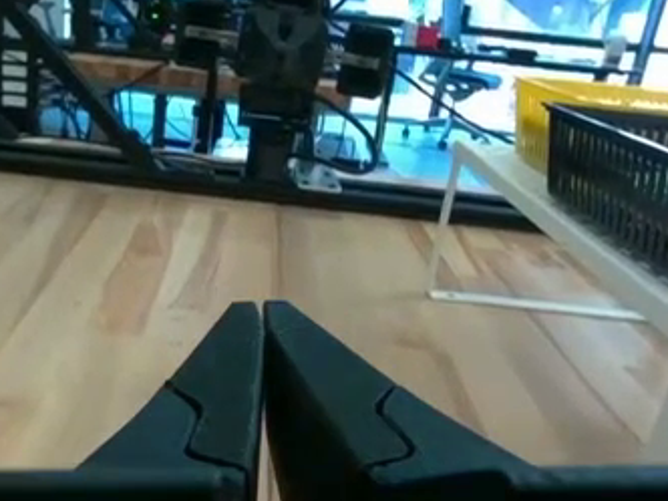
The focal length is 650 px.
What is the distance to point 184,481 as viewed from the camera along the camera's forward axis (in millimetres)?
35

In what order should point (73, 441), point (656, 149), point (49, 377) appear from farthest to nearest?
point (49, 377) > point (73, 441) > point (656, 149)

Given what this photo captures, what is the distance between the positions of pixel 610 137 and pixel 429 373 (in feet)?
0.672

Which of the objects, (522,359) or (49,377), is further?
(522,359)

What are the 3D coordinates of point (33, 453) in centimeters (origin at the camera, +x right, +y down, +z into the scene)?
(-15.6, 10.7, 32.3)

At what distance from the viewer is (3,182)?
0.681 metres

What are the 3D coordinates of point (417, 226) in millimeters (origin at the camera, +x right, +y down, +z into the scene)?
(88, -28, 758)

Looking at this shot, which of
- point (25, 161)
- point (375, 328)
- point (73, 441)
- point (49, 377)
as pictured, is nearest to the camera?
point (73, 441)

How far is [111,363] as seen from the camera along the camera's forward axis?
409mm

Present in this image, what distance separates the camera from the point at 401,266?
0.641m

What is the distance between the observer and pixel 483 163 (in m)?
0.484

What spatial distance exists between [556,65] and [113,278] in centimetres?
392.2

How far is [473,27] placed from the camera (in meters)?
3.901

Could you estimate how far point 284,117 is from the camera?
731 mm

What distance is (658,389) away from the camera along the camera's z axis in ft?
1.677

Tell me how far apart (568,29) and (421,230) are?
3.610m

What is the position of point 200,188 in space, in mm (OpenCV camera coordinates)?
(-156, -72, 742)

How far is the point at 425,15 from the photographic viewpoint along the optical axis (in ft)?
12.792

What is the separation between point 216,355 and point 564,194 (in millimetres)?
336

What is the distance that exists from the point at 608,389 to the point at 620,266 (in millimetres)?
210

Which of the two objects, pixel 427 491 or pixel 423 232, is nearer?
pixel 427 491

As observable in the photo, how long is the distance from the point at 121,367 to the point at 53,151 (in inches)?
17.53

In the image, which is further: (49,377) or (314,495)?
(49,377)
